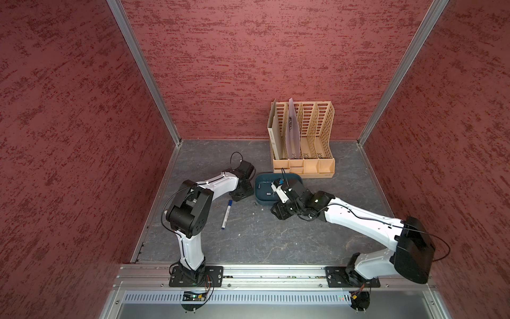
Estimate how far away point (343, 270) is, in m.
0.77
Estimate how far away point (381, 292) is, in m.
0.73
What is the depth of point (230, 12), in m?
0.73
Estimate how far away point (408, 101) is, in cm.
88.2
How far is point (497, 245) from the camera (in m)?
0.55
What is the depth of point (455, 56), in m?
0.67
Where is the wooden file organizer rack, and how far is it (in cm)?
(317, 160), 103.2 cm
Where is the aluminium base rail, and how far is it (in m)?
(237, 278), 0.760 m
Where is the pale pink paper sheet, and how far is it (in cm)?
(292, 143), 121.2 cm
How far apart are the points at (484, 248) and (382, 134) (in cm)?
63.0
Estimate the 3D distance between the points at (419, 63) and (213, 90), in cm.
94.4
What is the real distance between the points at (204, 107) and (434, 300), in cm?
131.1
